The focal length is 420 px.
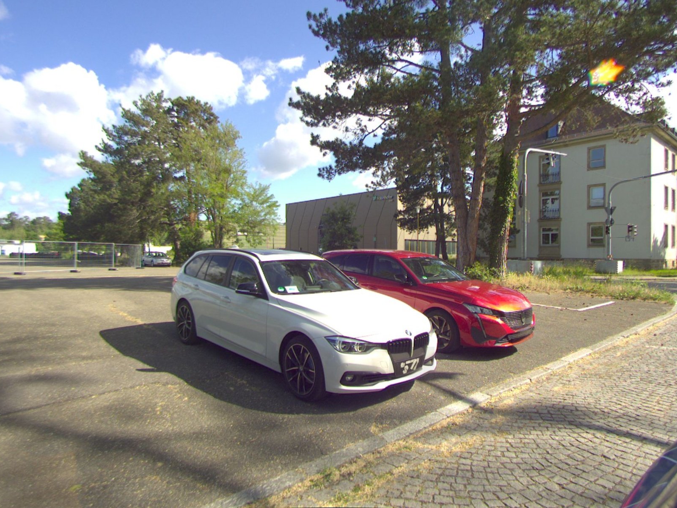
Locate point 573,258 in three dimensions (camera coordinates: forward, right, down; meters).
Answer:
(40.52, 22.57, 0.39)

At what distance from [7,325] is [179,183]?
4130 centimetres

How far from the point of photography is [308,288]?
17.6 ft

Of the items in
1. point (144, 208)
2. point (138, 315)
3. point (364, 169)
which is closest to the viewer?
point (138, 315)

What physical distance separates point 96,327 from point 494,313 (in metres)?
6.50

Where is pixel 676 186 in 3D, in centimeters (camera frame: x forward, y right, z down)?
(4060, 3252, -631)

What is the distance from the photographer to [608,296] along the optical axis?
43.9 feet

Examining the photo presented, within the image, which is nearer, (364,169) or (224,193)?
(364,169)

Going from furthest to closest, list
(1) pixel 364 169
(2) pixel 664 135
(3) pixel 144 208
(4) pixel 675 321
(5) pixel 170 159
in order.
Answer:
(3) pixel 144 208
(5) pixel 170 159
(2) pixel 664 135
(1) pixel 364 169
(4) pixel 675 321

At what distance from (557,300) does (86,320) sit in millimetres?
12175

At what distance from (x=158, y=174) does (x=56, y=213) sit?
3525cm

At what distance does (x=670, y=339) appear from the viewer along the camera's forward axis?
25.1ft

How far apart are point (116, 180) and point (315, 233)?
32316 mm

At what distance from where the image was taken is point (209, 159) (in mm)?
41033

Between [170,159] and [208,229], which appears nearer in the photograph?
[208,229]

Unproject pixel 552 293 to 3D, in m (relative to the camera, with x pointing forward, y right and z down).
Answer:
(14.15, 7.17, 1.26)

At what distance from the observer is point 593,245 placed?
129ft

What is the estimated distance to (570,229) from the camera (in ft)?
134

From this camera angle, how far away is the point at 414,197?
140 feet

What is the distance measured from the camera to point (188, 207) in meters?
41.9

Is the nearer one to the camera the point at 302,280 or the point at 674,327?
the point at 302,280

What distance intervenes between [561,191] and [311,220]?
4057cm

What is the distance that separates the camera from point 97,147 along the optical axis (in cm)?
4439
